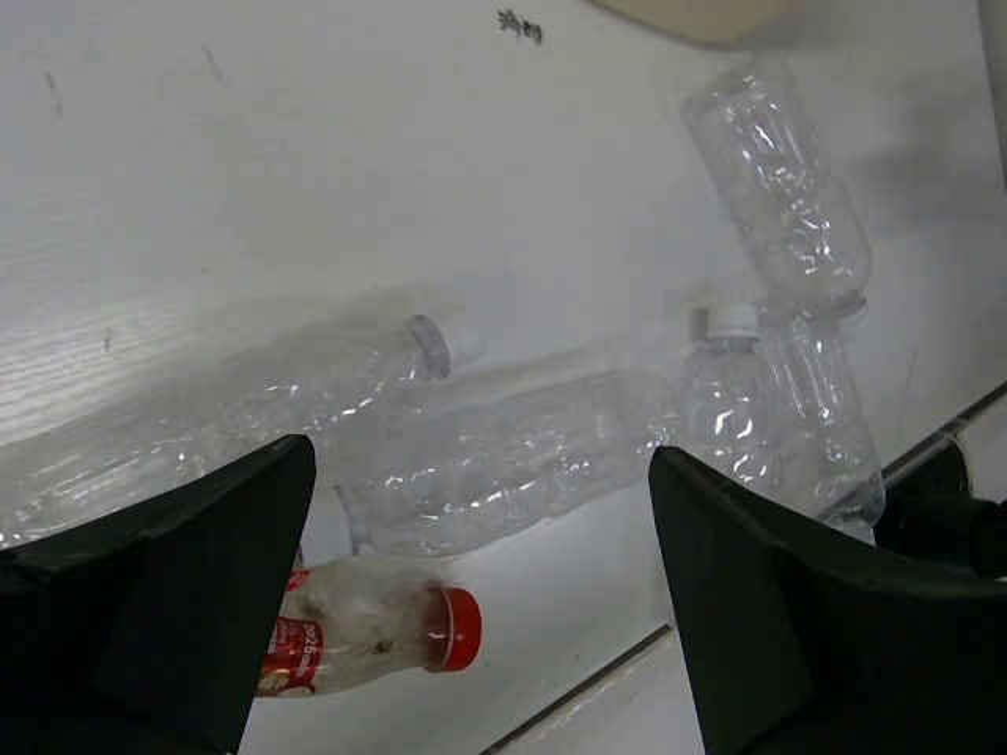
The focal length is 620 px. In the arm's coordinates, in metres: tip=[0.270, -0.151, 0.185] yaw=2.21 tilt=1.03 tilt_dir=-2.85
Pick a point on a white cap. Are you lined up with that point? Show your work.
White cap: at (729, 321)
Going straight down, the gripper lands at: (318, 432)
Gap right in the image ≈ 0.237 m
Gap up in the image ≈ 0.068 m
Image right, in the arm's axes = (cos(yaw), sin(yaw)) = (cos(2.21), sin(2.21)) = (-0.597, 0.803)
Image up, in the arm's axes = (-sin(yaw), cos(yaw)) = (-0.803, -0.597)
Move = gap right × image right + gap up × image up = 0.237 × (-0.597, 0.803) + 0.068 × (-0.803, -0.597) = (-0.196, 0.150) m
Target = tip + move = (0.270, -0.151) + (-0.196, 0.150) = (0.074, -0.001) m
Length of the move = √((-0.196)² + 0.150²) = 0.247 m
Lined up (within 0.02 m)? 0.247 ≥ 0.02, so no
